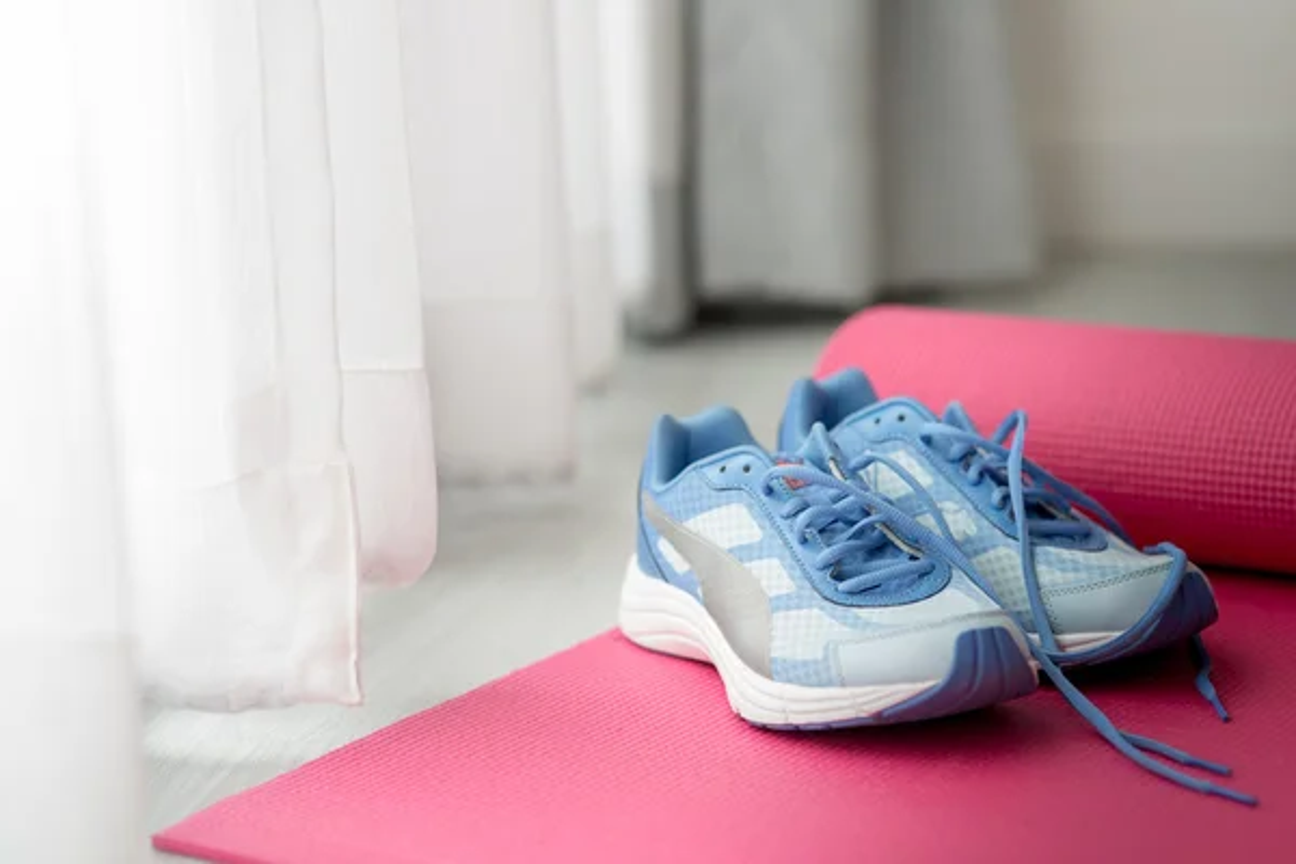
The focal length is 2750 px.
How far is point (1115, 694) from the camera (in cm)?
129.4
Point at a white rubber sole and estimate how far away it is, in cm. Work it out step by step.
Location: (741, 683)
Edge pixels: (621, 603), (867, 720)
Span in pixels = sqrt((867 - 621)^2 + (720 - 603)^2) = 272 px
Physical span ≈ 13.0 cm
Depth = focal length * physical span / span in pixels = 2750 * 13.0 / 272 = 131.4 cm
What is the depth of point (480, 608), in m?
1.504
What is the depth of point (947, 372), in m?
1.572
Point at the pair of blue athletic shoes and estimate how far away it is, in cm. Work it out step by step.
Location: (893, 569)
Edge pixels: (642, 517), (1208, 625)
Span in pixels = sqrt((1208 - 642)^2 + (625 - 517)^2) = 576 px
Physical span ≈ 27.0 cm
Depth = focal length * physical span / span in pixels = 2750 * 27.0 / 576 = 128.9 cm
